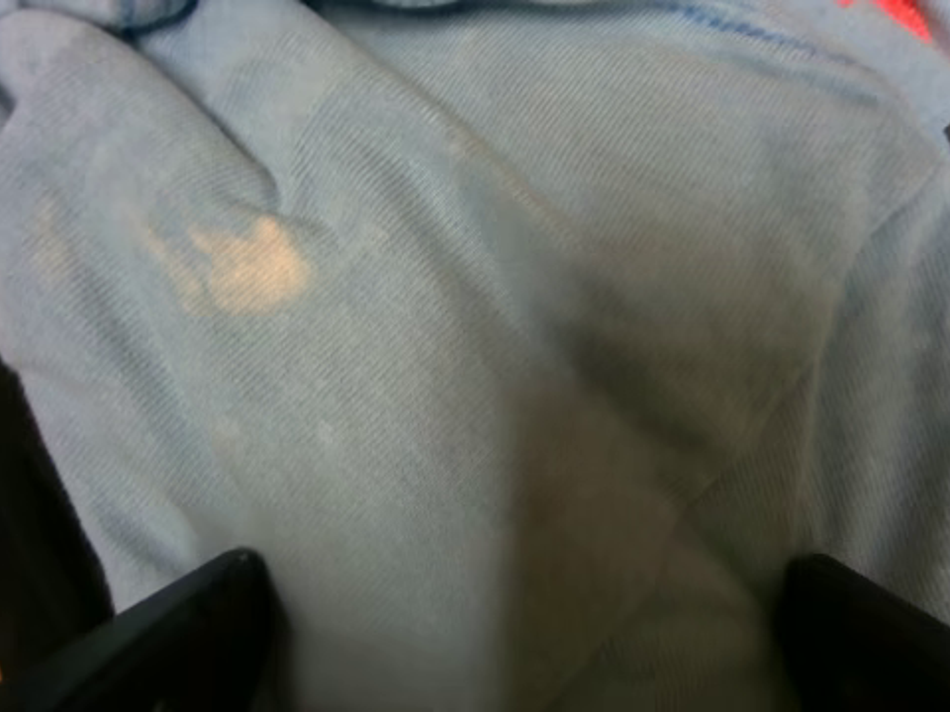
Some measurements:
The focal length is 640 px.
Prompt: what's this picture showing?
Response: A close-up of crumpled, faded light blue denim with a pale orange-tan patch on it, with dark gripper tips at the bottom corners.

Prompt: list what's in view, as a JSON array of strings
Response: ["light blue denim fabric", "two black gripper tips", "bit of something red at the top right", "dark area at the left edge"]

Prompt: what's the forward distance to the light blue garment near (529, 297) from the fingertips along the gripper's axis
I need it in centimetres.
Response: 2.0 cm

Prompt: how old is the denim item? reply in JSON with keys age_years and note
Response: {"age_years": null, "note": "can't tell the age from a photo"}

